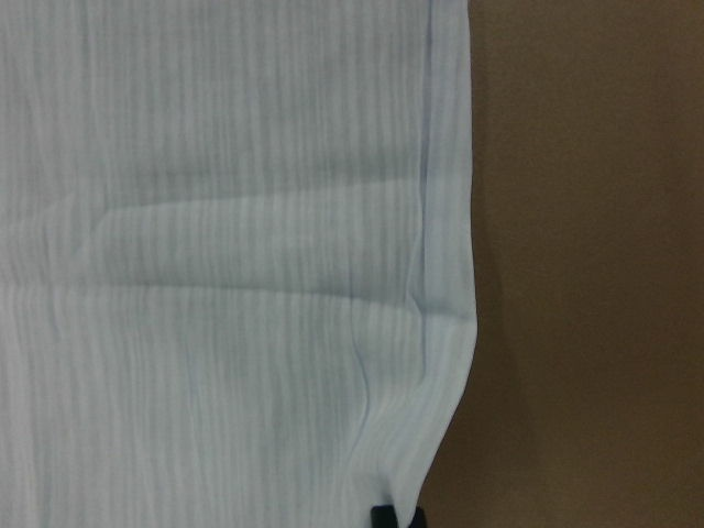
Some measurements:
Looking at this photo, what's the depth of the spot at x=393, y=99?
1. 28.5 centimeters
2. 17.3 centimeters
2
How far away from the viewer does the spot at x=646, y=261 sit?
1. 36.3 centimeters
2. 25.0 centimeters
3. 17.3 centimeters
3
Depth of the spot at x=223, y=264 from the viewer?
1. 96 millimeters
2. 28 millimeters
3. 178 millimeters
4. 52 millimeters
3
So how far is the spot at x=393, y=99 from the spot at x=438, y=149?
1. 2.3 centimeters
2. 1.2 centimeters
1
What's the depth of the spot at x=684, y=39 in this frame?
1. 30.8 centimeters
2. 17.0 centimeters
2
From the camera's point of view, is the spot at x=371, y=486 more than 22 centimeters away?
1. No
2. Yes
1
